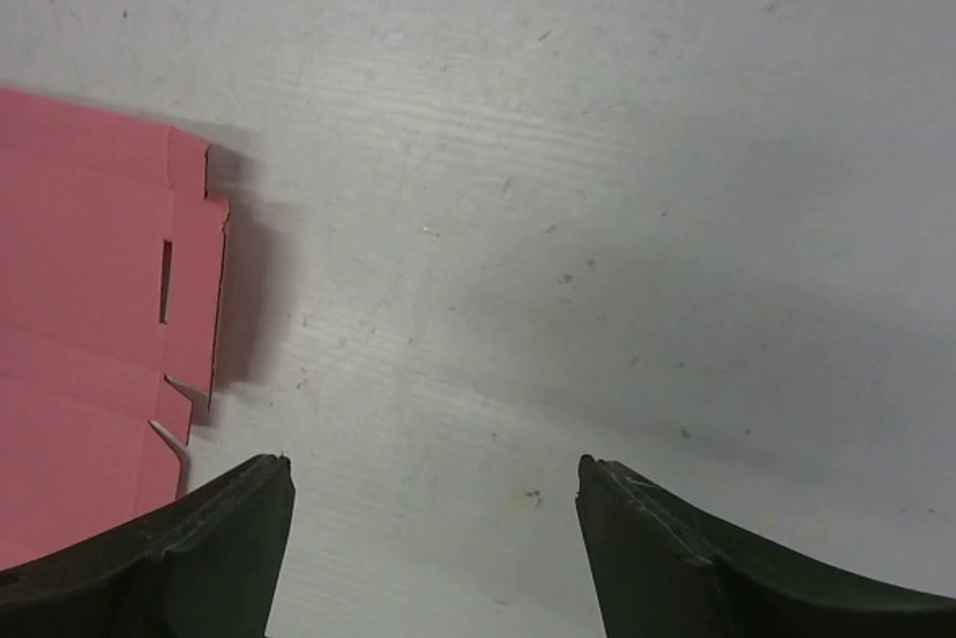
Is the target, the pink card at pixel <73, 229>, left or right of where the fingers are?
Left.

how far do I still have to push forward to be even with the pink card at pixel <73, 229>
0.124 m.

